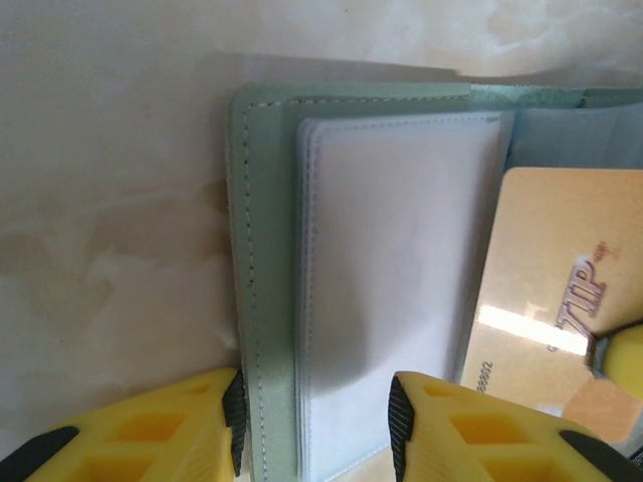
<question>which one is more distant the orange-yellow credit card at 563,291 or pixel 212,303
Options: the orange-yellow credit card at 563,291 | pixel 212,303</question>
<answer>the orange-yellow credit card at 563,291</answer>
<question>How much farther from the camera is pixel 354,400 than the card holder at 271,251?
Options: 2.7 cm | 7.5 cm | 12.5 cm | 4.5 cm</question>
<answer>2.7 cm</answer>
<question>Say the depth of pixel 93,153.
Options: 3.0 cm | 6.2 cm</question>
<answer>6.2 cm</answer>
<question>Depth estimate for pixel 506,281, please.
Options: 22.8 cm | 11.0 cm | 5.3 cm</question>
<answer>11.0 cm</answer>
